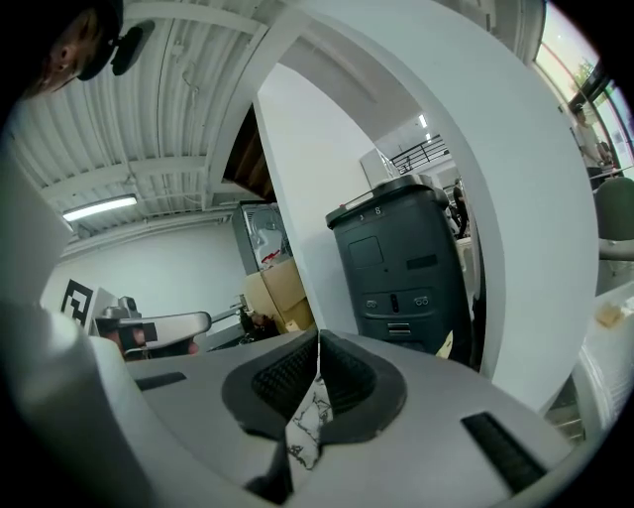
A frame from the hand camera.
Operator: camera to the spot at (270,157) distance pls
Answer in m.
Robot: Looks like 0.876 m.
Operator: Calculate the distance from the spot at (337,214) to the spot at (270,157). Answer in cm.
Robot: My estimate is 66.2 cm.
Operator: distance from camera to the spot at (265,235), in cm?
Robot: Looks like 165.0 cm.
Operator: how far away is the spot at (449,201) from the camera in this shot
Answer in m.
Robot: The spot at (449,201) sits about 0.493 m away.
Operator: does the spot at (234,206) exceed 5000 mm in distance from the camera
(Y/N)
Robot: N
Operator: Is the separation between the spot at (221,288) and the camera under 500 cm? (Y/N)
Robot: Y
